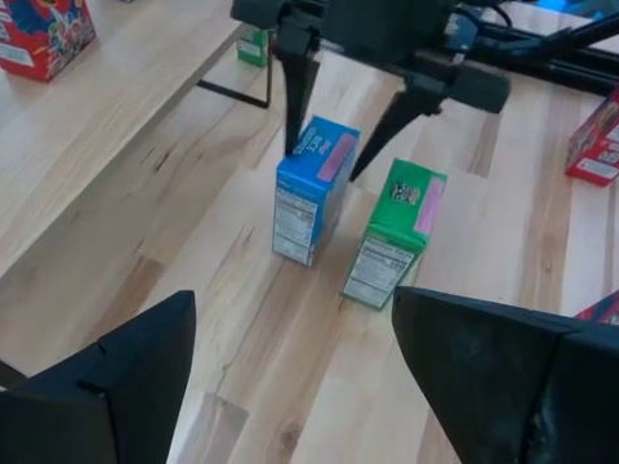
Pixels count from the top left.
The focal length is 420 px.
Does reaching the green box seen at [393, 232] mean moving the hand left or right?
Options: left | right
right
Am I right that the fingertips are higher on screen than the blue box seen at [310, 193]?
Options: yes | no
no
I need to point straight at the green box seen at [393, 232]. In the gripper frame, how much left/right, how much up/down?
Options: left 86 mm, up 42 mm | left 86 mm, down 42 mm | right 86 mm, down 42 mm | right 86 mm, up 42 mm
right 86 mm, down 42 mm
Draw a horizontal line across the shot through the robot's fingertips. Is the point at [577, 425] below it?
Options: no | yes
yes
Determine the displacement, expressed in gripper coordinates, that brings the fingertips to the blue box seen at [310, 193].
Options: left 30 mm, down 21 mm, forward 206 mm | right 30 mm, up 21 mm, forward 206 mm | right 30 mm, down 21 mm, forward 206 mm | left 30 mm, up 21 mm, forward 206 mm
right 30 mm, down 21 mm, forward 206 mm
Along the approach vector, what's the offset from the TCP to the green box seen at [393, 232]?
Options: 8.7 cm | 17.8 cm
17.8 cm
